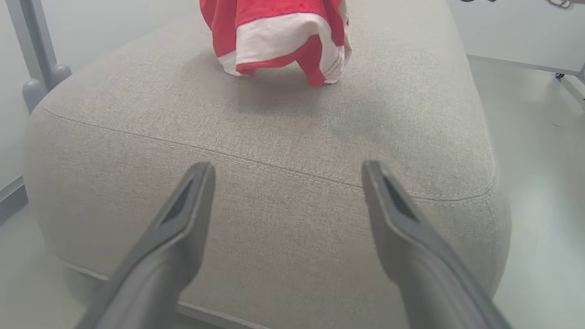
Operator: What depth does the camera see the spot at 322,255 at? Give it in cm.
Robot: 35.5 centimeters.
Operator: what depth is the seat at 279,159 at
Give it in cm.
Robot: 35.2 centimeters.
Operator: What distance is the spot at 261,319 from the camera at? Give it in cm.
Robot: 43.9 centimeters.
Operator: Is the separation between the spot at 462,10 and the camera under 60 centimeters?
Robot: No.
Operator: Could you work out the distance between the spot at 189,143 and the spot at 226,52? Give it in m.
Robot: 0.111 meters.
